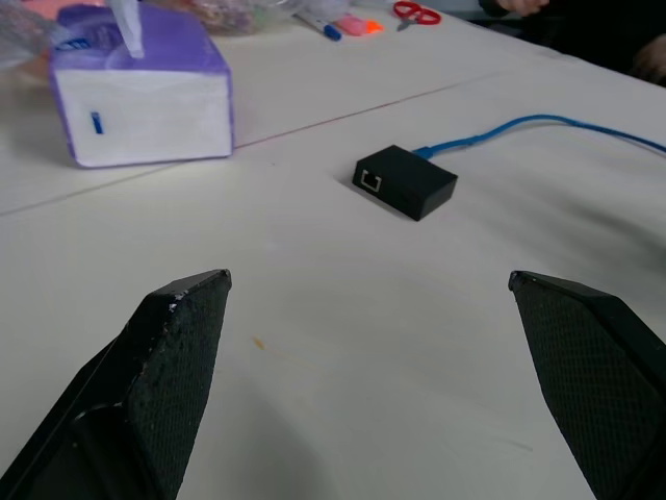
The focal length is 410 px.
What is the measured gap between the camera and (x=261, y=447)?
131mm

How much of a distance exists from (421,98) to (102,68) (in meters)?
0.299

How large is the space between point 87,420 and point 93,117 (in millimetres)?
226

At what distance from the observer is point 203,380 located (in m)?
0.082

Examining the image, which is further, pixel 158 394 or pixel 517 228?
pixel 517 228

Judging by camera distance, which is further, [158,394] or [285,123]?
[285,123]

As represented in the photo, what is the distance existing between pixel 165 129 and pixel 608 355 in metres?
0.251

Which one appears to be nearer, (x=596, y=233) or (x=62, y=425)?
(x=62, y=425)

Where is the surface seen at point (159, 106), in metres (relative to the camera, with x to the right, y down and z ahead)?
(-0.101, -0.087, 0.240)

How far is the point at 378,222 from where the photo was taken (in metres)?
0.247

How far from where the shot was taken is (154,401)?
0.062 meters

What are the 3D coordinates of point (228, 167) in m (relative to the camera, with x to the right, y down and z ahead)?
(-0.068, -0.057, 0.270)

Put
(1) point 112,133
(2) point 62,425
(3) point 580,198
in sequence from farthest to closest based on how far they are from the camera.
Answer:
(3) point 580,198 > (1) point 112,133 > (2) point 62,425

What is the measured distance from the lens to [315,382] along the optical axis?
0.153 metres

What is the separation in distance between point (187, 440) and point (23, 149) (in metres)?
0.260

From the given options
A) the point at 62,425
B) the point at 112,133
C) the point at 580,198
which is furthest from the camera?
the point at 580,198

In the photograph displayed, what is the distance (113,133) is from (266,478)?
8.26 inches

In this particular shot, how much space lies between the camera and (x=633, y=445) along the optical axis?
0.061 m

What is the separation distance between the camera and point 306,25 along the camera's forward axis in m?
0.564

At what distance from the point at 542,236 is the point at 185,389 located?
247 millimetres

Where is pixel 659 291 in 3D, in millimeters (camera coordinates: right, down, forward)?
(189, 21, 233)

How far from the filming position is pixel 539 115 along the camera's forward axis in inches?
16.35

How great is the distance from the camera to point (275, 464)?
0.129 m
